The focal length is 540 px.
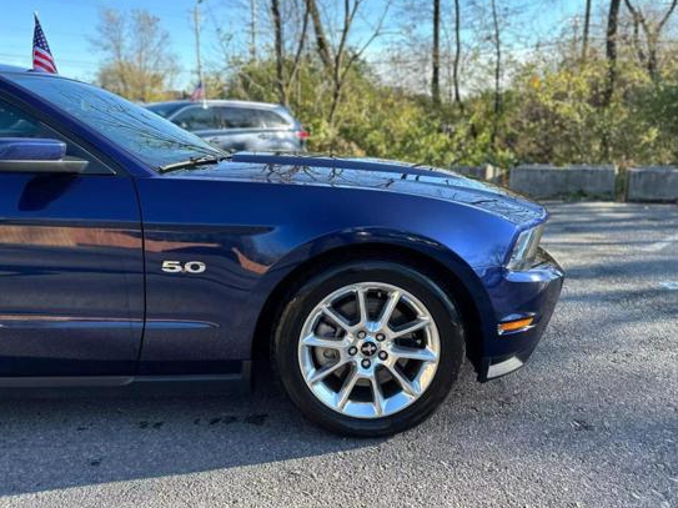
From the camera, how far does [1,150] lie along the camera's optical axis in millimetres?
2116

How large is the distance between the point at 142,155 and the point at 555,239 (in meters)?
4.98

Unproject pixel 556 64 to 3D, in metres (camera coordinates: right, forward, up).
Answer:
(4.62, 11.28, 4.04)

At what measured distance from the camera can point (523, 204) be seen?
2764 millimetres

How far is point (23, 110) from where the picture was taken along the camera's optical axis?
2.36m

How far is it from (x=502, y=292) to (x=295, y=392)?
3.30ft

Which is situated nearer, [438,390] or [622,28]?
[438,390]

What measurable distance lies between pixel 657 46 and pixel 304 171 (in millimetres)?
12143

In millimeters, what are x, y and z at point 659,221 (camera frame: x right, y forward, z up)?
(4163, 6903, 422)

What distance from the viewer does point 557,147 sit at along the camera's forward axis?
10.1 metres

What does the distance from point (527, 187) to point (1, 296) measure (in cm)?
821

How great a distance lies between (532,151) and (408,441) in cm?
930

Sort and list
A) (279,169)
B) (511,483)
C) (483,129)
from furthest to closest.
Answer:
(483,129) > (279,169) > (511,483)

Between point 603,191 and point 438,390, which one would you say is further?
point 603,191

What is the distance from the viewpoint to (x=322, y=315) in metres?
2.33

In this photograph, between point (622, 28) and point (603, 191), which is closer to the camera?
point (603, 191)

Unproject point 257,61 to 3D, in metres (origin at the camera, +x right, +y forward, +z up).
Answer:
(-2.18, 14.44, 5.18)

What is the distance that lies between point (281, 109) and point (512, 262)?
27.2ft

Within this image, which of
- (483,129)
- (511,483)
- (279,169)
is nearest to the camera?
(511,483)

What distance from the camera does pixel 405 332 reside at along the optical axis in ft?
7.72

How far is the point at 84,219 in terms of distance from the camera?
218 cm

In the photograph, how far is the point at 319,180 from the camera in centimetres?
248

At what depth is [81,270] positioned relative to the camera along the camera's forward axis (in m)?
2.22
